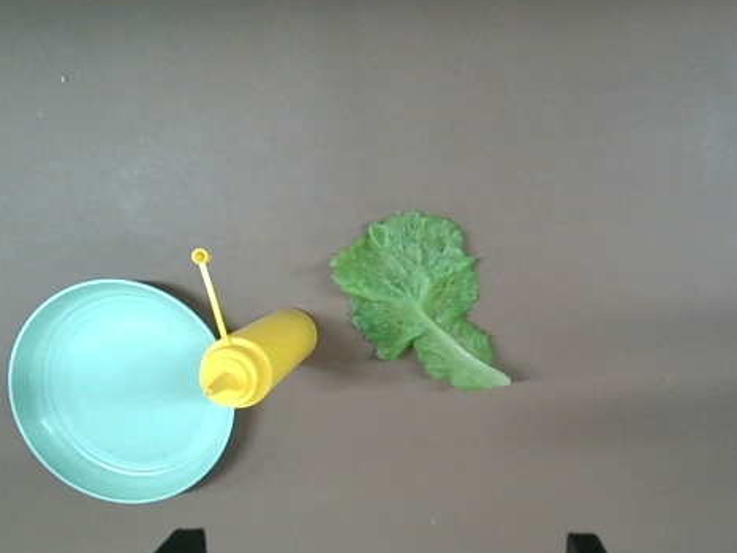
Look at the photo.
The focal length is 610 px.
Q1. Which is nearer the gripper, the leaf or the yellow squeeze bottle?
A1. the yellow squeeze bottle

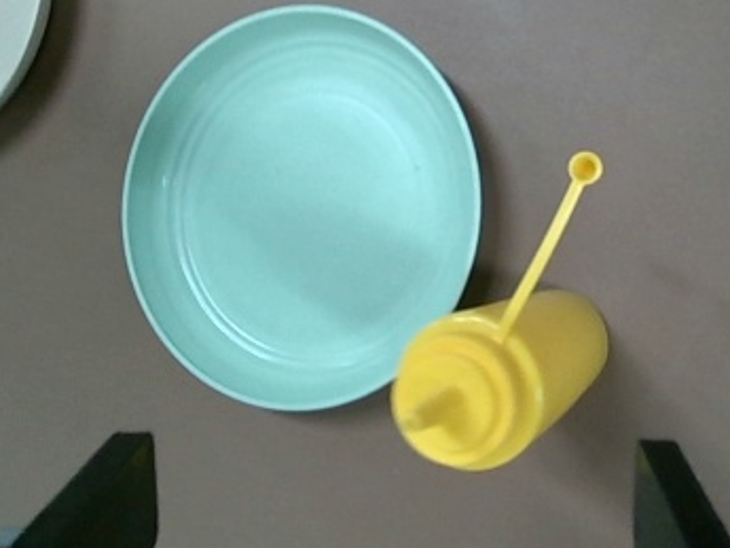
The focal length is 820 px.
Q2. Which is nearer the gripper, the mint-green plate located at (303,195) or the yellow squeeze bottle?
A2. the yellow squeeze bottle

